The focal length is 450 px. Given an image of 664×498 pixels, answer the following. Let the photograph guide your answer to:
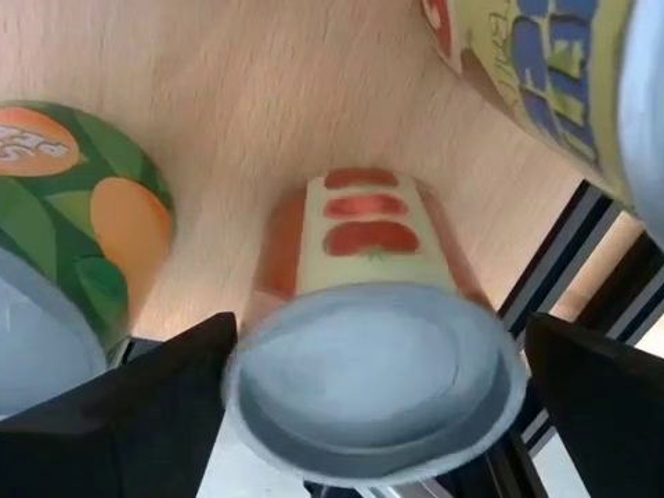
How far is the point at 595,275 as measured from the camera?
0.681 ft

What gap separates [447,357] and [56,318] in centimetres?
7.7

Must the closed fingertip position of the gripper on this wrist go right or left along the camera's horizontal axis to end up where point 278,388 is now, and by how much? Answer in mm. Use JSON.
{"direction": "left", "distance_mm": 26}

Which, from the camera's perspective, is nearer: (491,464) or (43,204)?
(43,204)

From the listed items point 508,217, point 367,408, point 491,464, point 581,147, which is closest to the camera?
point 581,147

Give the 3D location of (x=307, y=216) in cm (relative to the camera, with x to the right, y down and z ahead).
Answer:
(-0.6, -0.8, 11.0)

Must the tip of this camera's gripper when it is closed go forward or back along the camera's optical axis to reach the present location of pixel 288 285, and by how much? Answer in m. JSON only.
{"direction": "back", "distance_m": 0.020}

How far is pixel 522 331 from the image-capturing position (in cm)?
20.2

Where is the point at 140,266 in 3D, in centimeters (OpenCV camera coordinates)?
(-4.5, 0.4, 10.8)

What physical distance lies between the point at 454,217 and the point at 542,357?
56mm

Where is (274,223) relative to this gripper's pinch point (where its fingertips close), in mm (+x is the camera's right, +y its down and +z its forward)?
(-30, -27, 18)

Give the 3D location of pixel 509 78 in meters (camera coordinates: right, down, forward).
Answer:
(0.026, -0.025, 0.065)

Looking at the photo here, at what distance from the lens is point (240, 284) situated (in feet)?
0.492

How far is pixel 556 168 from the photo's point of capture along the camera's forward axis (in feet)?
0.438

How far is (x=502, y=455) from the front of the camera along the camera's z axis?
18.3 cm

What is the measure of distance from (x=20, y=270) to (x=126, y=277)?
0.081 feet

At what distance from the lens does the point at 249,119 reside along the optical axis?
0.397 feet

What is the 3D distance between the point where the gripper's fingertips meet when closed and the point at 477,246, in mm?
56

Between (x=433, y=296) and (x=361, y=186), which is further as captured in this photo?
(x=361, y=186)

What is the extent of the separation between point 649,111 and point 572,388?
0.065 m

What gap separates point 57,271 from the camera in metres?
0.081

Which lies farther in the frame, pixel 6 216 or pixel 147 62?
pixel 147 62

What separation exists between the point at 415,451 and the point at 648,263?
6.15 inches

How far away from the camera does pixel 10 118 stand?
10.5cm

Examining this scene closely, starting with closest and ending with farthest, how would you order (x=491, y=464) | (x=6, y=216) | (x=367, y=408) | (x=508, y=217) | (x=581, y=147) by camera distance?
(x=581, y=147) < (x=6, y=216) < (x=367, y=408) < (x=508, y=217) < (x=491, y=464)

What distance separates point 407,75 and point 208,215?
0.228 feet

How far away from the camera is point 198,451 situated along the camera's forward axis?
8.4 centimetres
